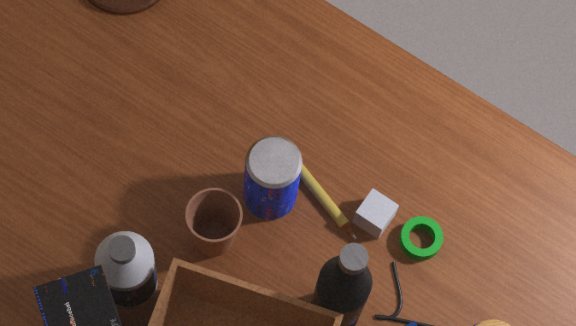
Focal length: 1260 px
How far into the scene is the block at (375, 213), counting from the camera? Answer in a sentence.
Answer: It's about 1.53 m away.
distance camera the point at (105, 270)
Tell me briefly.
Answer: 1.41 m from the camera.
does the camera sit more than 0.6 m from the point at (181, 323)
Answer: yes
